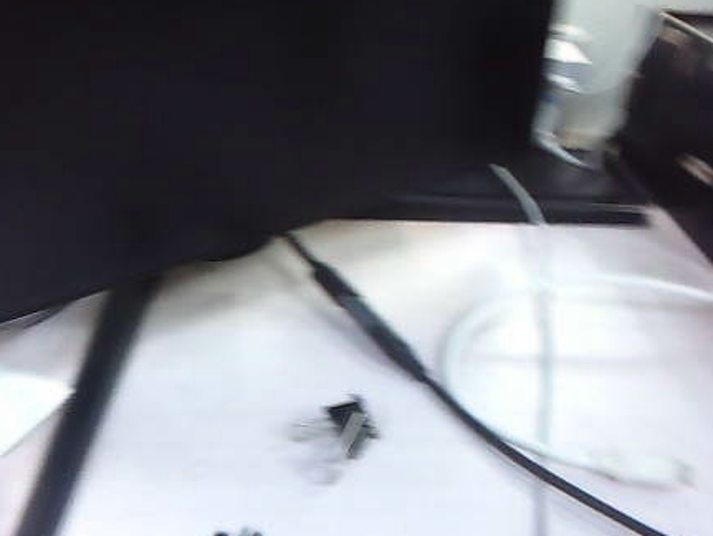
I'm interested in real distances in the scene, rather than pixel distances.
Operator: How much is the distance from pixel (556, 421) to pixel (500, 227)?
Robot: approx 19.5 cm
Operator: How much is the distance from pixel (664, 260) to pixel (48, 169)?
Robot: approx 38.0 cm
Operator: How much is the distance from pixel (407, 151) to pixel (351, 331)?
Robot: approx 10.7 cm
